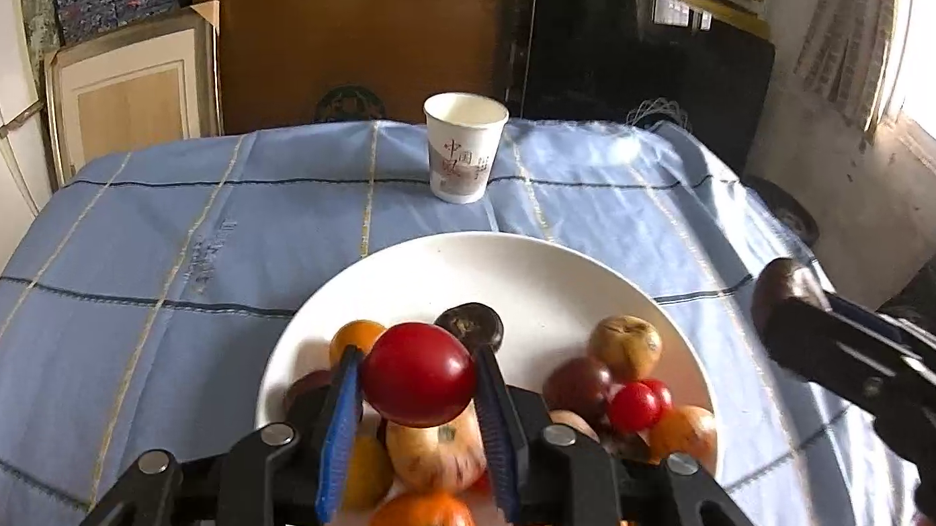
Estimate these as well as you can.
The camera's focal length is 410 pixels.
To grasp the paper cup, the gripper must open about 60mm.
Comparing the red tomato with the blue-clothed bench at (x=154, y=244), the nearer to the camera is the red tomato.
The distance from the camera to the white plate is 282mm.
